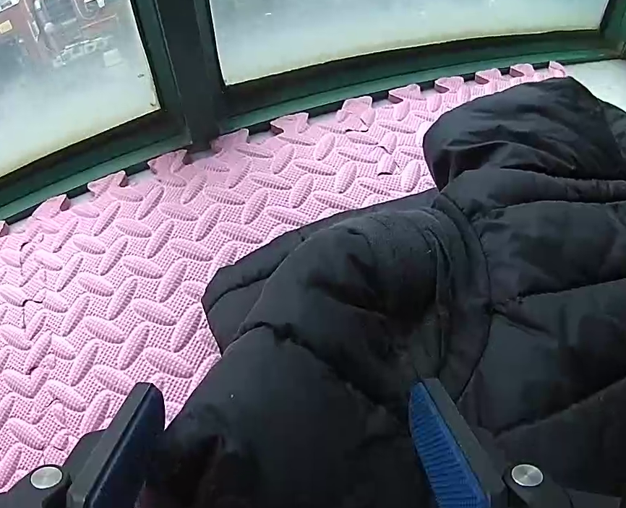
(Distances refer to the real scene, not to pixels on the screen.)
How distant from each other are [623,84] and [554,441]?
0.66 m

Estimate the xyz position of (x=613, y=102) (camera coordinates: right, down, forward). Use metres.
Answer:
(0.435, -0.220, 0.516)

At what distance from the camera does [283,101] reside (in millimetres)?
467

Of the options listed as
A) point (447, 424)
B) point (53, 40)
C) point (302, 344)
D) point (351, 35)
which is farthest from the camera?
point (351, 35)

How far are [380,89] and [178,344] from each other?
0.35 metres

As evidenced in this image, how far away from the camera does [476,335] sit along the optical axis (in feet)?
0.61

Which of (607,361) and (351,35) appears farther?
(351,35)

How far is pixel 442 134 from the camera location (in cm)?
29.5

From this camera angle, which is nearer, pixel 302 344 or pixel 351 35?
pixel 302 344

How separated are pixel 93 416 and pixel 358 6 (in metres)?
0.47

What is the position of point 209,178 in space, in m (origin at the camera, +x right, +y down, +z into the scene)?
(-0.095, -0.070, 0.405)

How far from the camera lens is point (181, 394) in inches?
11.51

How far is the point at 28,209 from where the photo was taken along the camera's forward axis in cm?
39.5

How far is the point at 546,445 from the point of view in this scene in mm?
150

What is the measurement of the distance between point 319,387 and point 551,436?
0.10 metres

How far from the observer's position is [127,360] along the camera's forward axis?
0.30m

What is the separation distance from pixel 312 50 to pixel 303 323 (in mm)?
395

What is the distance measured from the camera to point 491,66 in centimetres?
52.7

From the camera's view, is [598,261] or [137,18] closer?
[598,261]

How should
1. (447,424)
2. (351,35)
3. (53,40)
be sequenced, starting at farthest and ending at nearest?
(351,35) > (53,40) > (447,424)

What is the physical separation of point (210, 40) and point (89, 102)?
138 millimetres

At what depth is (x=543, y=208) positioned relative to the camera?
224 mm

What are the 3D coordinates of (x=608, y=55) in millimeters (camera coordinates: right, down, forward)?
(506, -338, 589)
